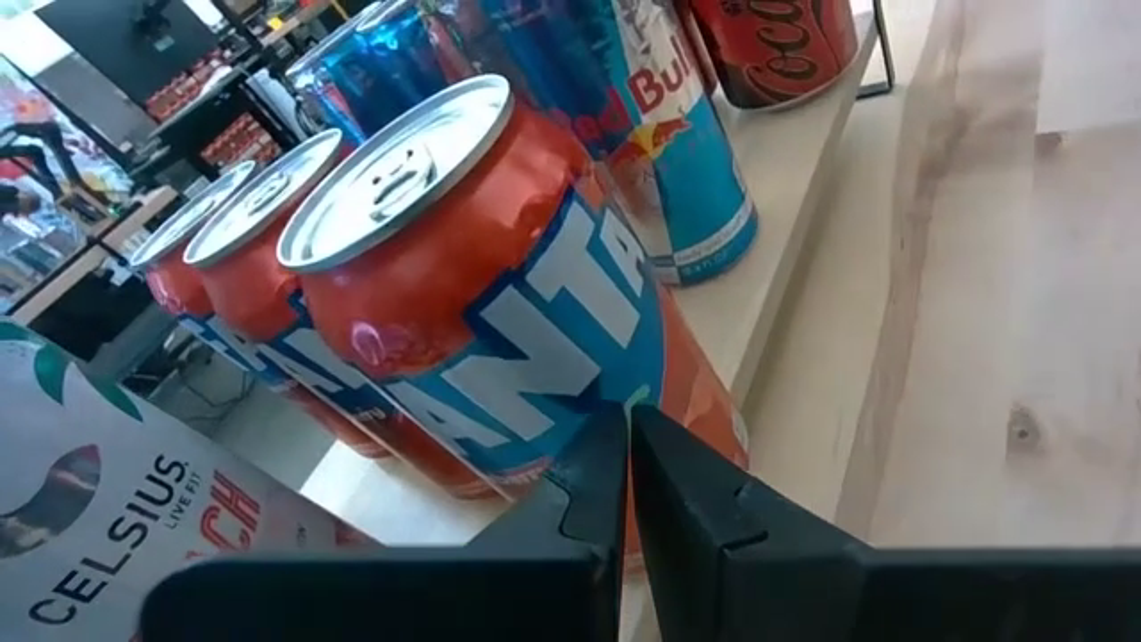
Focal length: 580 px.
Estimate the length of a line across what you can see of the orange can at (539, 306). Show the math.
Real span ≈ 5.6 cm
Endpoints: (389, 394), (640, 248)
Span in the image = √((640 - 389)² + (394 - 248)²) = 290 px
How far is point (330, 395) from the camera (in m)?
0.167
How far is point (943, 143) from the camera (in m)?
0.278
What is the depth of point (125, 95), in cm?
245.1
